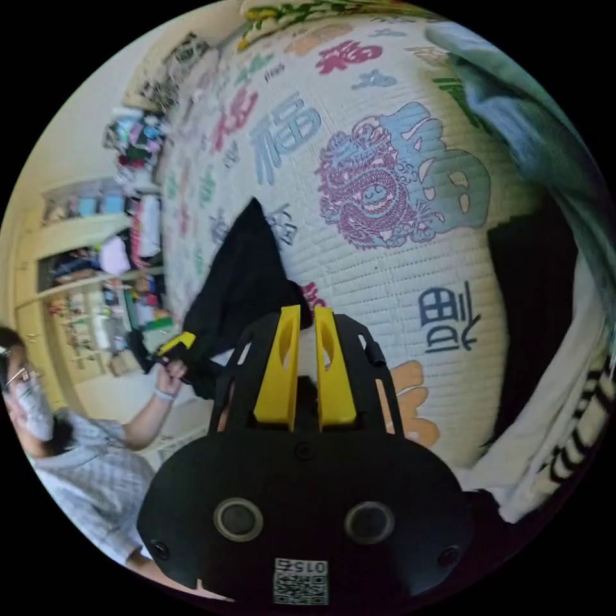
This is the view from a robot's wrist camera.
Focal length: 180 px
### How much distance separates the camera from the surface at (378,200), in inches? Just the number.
5.6

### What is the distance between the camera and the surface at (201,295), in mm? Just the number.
411

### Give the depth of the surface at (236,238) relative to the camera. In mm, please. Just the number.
261

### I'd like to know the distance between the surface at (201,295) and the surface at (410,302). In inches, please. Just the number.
17.9

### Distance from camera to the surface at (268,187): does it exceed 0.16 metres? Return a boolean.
true

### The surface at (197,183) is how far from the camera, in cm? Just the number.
35.5

